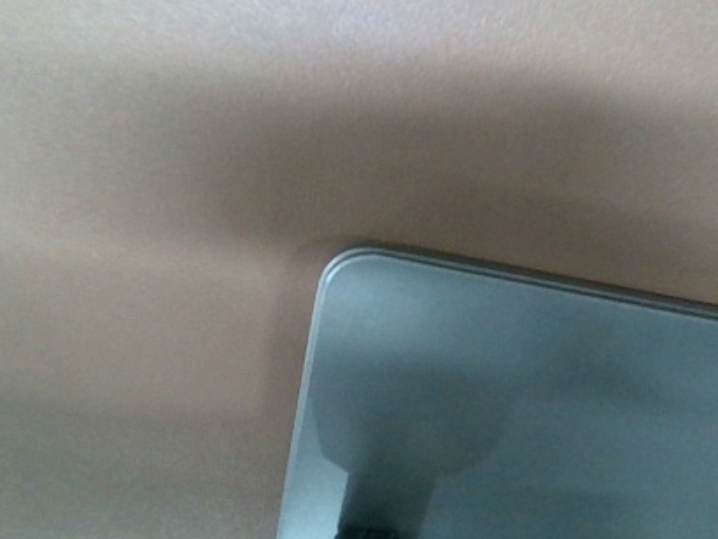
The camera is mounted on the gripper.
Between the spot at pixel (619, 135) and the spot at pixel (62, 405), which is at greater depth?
The spot at pixel (62, 405)
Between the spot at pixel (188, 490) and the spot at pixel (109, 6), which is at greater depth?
The spot at pixel (188, 490)
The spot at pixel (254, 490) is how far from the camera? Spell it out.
Sixteen centimetres
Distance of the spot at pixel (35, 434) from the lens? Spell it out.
Sixteen centimetres
